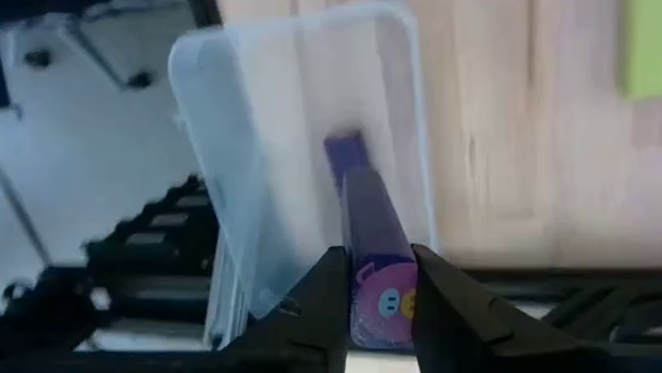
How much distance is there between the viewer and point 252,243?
277 millimetres

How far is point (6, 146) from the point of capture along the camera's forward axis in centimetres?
169.4

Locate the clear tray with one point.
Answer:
(259,163)

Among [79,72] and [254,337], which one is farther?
[79,72]

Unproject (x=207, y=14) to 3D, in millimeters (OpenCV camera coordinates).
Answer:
(-79, -109, 265)

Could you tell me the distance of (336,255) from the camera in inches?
3.85

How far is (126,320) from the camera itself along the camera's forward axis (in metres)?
0.41

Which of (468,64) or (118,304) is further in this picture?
(118,304)

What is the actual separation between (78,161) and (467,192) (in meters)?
1.72

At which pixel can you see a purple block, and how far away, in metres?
(366, 246), 0.095 metres

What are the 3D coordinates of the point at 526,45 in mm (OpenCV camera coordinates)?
(105, -75, 216)

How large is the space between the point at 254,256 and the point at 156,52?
1183 mm

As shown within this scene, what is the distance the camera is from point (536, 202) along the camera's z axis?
25.1cm

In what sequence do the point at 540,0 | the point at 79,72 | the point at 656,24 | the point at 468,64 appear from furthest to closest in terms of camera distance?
the point at 79,72
the point at 468,64
the point at 540,0
the point at 656,24

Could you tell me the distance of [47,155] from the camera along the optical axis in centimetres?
164.6

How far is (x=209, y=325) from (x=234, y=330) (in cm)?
1.6

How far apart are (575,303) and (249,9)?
0.27 meters

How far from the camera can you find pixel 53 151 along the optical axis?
63.83 inches

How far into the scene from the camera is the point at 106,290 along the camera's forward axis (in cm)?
40.5
